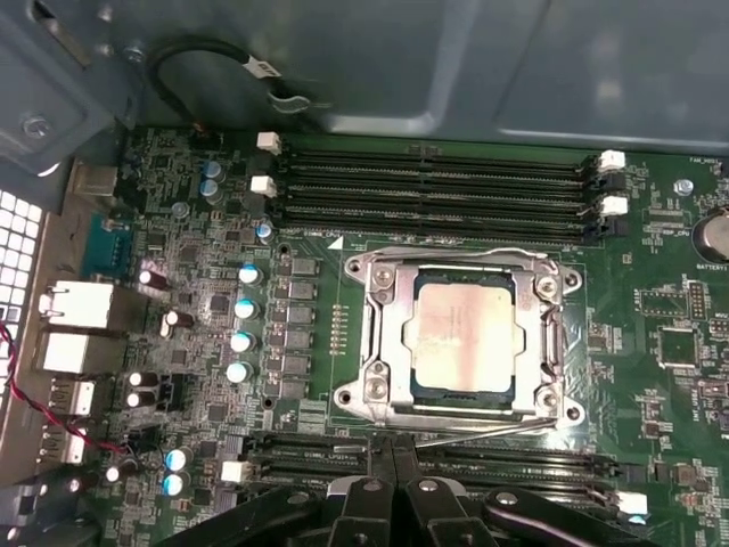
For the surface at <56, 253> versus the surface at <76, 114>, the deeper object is the surface at <56, 253>.
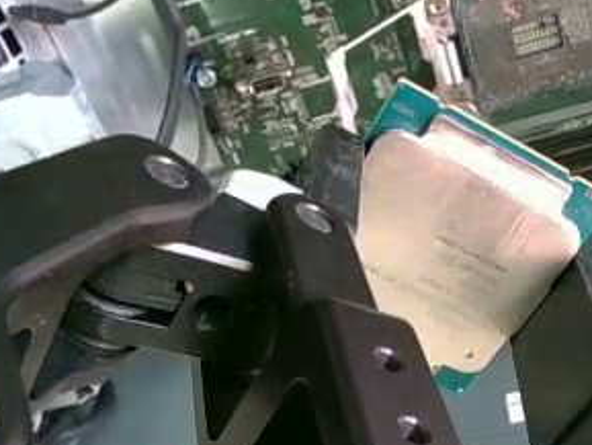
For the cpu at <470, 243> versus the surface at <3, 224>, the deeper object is the cpu at <470, 243>.
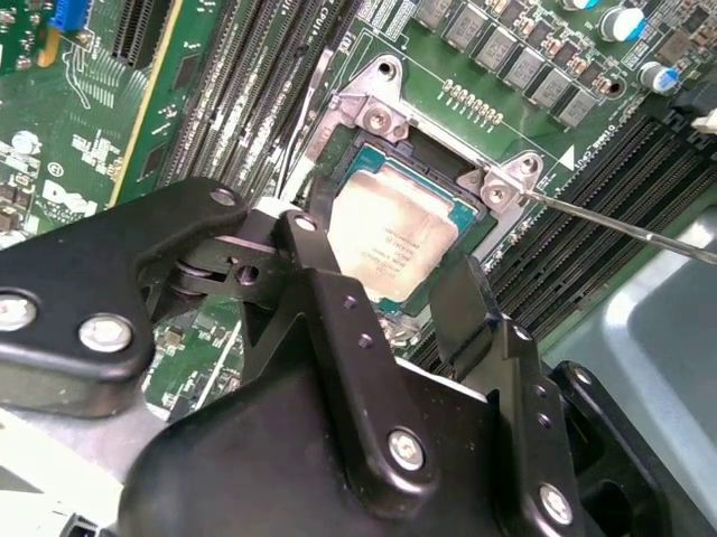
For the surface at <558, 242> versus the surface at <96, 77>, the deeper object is the surface at <558, 242>.
